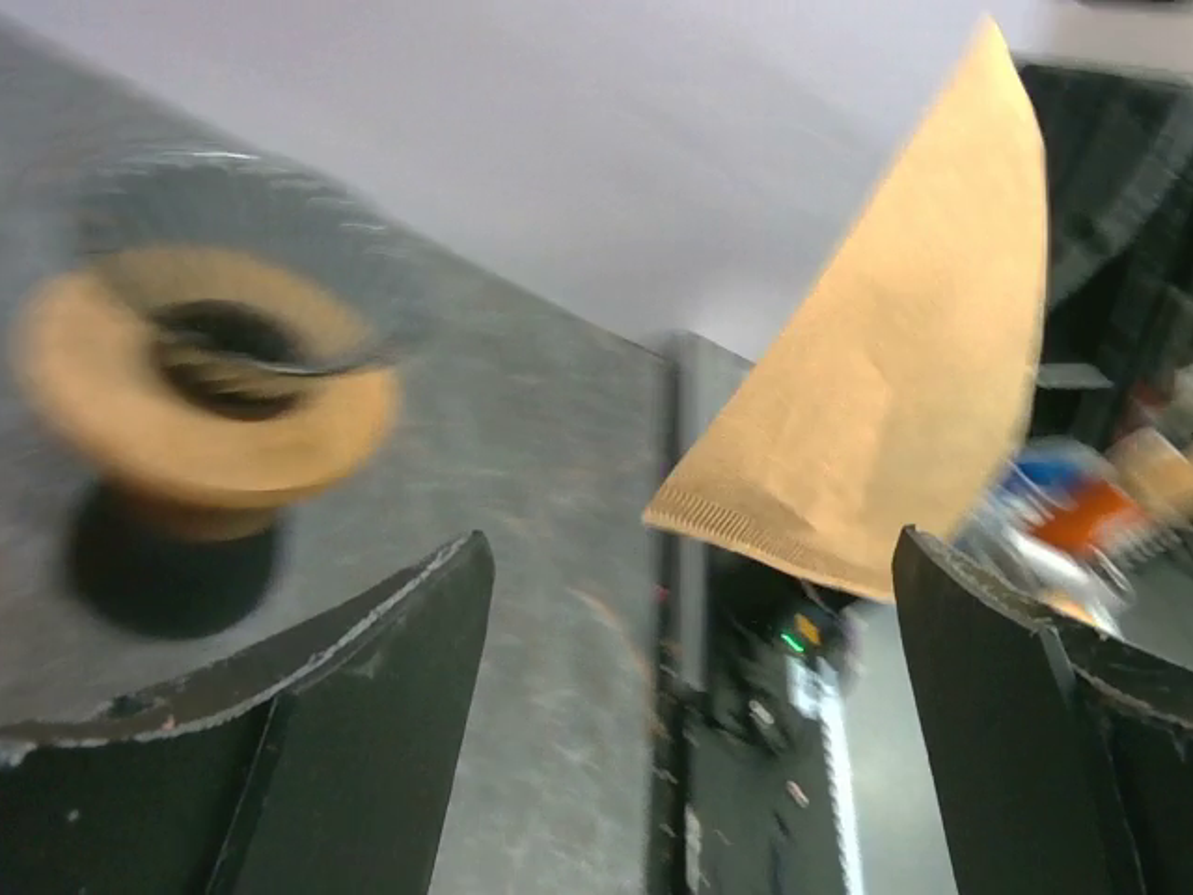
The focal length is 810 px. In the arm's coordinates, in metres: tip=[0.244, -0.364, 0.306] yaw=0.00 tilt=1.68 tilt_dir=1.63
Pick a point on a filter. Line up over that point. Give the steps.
Filter: pixel (888, 413)
Going straight down, the gripper lands: below the image
Error right in the image ≈ 0.039 m
Error up in the image ≈ 0.042 m
Image right, in the arm's axes = (cos(yaw), sin(yaw)) = (cos(0.00), sin(0.00)) = (1.000, 0.000)
Image up, in the arm's axes = (-sin(yaw), cos(yaw)) = (0.000, 1.000)
Move = error right · image right + error up · image up = 0.039 · (1.000, 0.000) + 0.042 · (0.000, 1.000) = (0.039, 0.042) m
Target = tip + move = (0.244, -0.364) + (0.039, 0.042) = (0.283, -0.322) m
Distance to move = √(0.039² + 0.042²) = 0.057 m
Lined up already (within 0.02 m)? 0.057 ≥ 0.02, so no
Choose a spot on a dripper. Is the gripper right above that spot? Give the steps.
Dripper: pixel (200, 383)
Going straight down, the gripper lands: below the image
Error right in the image ≈ -0.119 m
Error up in the image ≈ 0.122 m
Image right, in the arm's axes = (cos(yaw), sin(yaw)) = (cos(0.00), sin(0.00)) = (1.000, 0.000)
Image up, in the arm's axes = (-sin(yaw), cos(yaw)) = (0.000, 1.000)
Move = error right · image right + error up · image up = -0.119 · (1.000, 0.000) + 0.122 · (0.000, 1.000) = (-0.119, 0.122) m
Target = tip + move = (0.244, -0.364) + (-0.119, 0.122) = (0.125, -0.242) m
Distance to move = √((-0.119)² + 0.122²) = 0.170 m
Lined up (within 0.02 m)? 0.170 ≥ 0.02, so no
